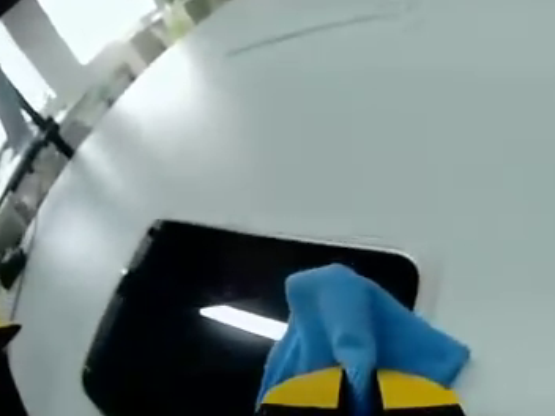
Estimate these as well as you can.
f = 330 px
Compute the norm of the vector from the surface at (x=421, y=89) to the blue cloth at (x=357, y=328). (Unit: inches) About 7.6 inches.
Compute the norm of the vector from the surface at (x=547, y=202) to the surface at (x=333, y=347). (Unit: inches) About 5.0 inches.
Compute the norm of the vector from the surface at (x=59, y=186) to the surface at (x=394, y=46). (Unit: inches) About 26.6 inches.
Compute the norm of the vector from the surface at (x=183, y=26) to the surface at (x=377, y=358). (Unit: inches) About 159.1 inches.
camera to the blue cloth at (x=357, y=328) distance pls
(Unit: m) About 0.111 metres.
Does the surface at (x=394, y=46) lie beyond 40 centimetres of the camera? No.
